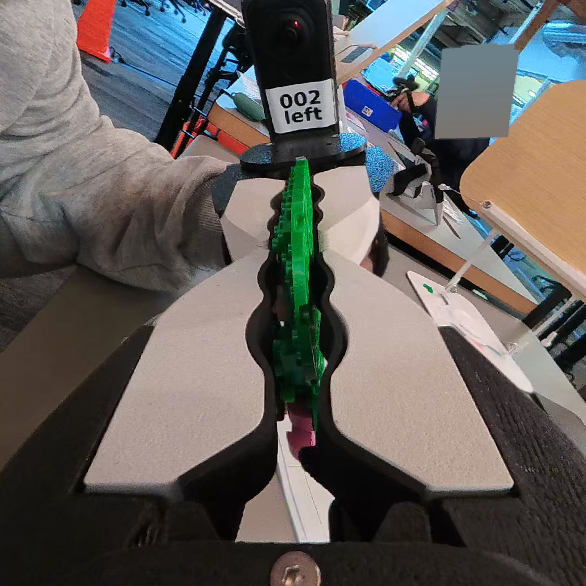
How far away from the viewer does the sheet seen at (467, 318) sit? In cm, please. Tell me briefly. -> About 70.2 centimetres.
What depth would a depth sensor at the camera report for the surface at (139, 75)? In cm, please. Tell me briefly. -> About 312.2 centimetres from the camera.
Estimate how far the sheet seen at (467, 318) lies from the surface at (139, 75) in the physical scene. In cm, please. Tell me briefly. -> About 324.3 centimetres.
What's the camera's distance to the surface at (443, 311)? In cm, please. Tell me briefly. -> Maybe 67.2 centimetres.
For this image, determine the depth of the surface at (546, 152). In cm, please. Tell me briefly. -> 60.7 centimetres from the camera.
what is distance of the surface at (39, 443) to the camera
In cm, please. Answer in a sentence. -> It's about 7.1 centimetres away.
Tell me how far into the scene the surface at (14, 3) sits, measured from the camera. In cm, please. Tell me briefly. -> Looks like 21.5 centimetres.
